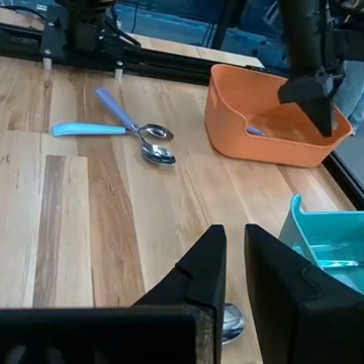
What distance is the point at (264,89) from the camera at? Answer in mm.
Measured from the camera, the point at (264,89) is 530 mm away.
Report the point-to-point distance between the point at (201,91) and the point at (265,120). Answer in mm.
A string stretched from the point at (201,91) to the point at (265,120) would measure 127 mm.
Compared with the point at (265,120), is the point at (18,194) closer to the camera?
Yes
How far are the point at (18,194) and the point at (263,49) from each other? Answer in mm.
The estimated distance from the point at (263,49) to the point at (18,194) is 3360 mm.
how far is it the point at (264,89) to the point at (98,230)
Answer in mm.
The direct distance between the point at (264,89) and the point at (98,230) works out to 359 mm.
